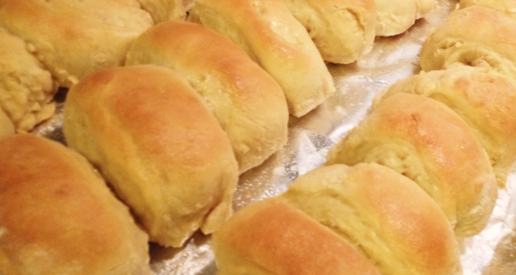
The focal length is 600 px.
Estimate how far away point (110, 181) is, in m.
0.25
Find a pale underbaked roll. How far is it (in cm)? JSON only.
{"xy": [154, 148], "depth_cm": 23.6}
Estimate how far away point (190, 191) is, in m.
0.24
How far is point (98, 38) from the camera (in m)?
0.29
